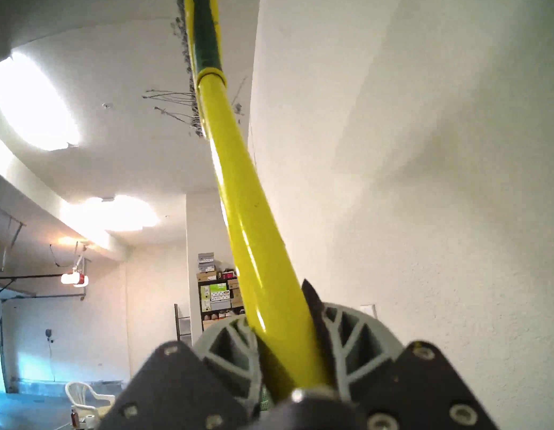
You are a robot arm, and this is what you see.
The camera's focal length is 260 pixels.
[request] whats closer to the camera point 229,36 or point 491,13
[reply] It looks like point 491,13 is nearer.
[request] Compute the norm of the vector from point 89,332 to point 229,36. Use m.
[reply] ~6.01 m
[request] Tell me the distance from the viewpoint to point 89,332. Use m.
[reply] Maybe 4.90 m.
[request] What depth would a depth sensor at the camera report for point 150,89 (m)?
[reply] Depth: 2.22 m.
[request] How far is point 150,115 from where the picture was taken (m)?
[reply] 2.50 m or so.
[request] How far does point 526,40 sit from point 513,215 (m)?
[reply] Looks like 0.18 m.
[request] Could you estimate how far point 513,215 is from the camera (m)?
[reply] The depth is 0.22 m.
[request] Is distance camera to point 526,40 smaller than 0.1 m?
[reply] no
